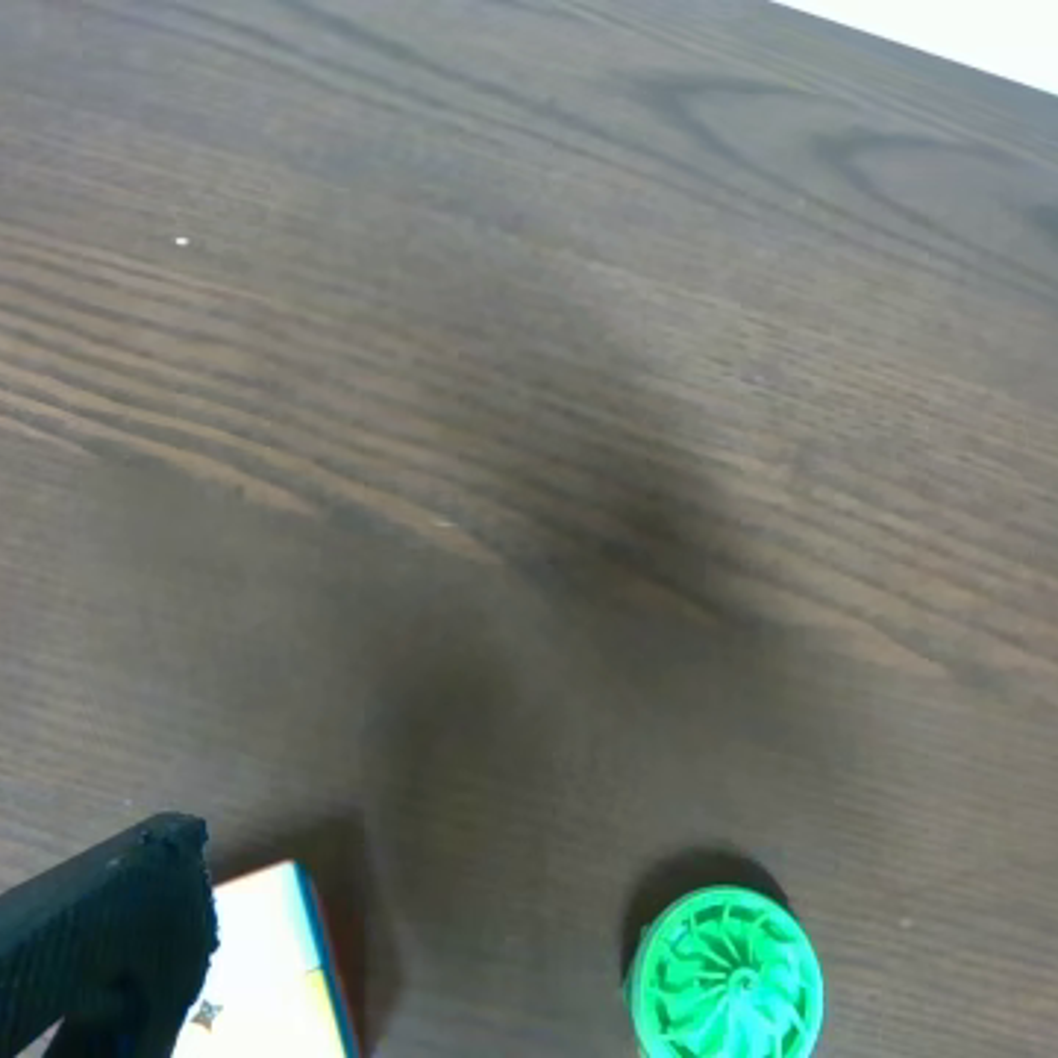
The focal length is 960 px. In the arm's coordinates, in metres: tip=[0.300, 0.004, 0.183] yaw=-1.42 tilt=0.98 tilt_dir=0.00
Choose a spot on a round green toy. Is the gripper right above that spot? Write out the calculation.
Round green toy: at (727, 971)
Going straight down, the gripper lands at: (491, 983)
Error right in the image: about 0.059 m
Error up in the image: about 0.003 m
Image right, in the arm's axes = (cos(yaw), sin(yaw)) = (cos(-1.42), sin(-1.42)) = (0.150, -0.989)
Image up, in the arm's axes = (-sin(yaw), cos(yaw)) = (0.989, 0.150)
Move = error right * image right + error up * image up = 0.059 * (0.150, -0.989) + 0.003 * (0.989, 0.150) = (0.012, -0.058) m
New position = tip + move = (0.300, 0.004) + (0.012, -0.058) = (0.312, -0.054) m
Length of the move = sqrt(0.012^2 + (-0.058)^2) = 0.059 m
Lined up (within 0.02 m)? 0.059 >= 0.02, so no
